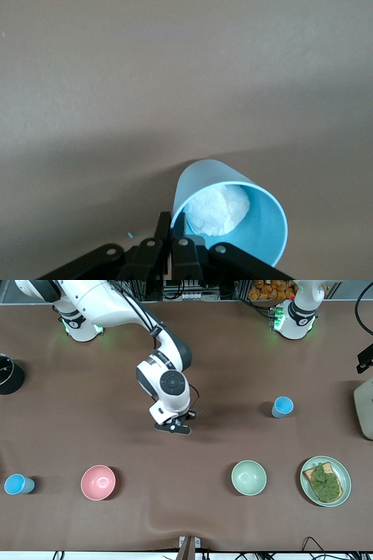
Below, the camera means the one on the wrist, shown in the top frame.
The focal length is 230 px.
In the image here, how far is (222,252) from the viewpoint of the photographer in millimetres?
106

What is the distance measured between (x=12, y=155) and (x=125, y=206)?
0.421 ft

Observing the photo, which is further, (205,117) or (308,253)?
(308,253)

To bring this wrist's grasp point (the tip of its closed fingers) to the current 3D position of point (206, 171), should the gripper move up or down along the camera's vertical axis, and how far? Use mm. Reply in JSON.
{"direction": "up", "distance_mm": 36}

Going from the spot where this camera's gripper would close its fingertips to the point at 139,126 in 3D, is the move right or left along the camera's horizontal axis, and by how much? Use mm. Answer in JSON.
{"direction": "left", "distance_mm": 37}

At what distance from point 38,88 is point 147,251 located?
196mm

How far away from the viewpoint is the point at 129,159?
231mm

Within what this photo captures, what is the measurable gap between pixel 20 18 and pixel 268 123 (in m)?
0.255

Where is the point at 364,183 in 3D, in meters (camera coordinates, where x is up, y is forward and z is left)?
(-0.046, 0.240, -0.190)

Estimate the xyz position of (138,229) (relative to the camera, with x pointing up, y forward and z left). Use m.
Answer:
(-0.096, 0.244, 0.054)

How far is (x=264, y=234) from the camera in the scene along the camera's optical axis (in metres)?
0.163

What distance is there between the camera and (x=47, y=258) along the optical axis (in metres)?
0.249

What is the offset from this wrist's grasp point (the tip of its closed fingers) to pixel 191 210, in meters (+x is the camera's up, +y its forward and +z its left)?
(0.000, 0.029, -0.014)

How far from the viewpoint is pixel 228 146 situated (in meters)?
0.231

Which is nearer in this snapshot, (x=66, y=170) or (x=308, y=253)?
(x=66, y=170)

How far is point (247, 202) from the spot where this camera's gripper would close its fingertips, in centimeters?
6.8

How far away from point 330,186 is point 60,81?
29.9cm

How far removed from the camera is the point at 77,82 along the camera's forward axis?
217mm

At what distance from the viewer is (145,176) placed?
234 mm

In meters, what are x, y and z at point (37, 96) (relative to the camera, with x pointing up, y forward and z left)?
(0.043, 0.219, 0.147)

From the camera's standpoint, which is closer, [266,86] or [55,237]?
[266,86]

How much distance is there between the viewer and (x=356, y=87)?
222 millimetres

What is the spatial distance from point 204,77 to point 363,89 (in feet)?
0.523

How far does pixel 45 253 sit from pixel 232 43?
29.8 cm

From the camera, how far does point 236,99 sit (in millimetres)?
222
